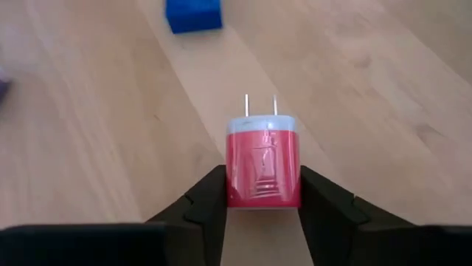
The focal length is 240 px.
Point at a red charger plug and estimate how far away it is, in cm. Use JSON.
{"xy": [262, 157], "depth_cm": 8.9}
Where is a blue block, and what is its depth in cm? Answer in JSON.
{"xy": [194, 15], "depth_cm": 14.5}
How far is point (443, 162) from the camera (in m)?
0.118
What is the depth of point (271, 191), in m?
0.086
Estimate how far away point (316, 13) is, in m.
0.161
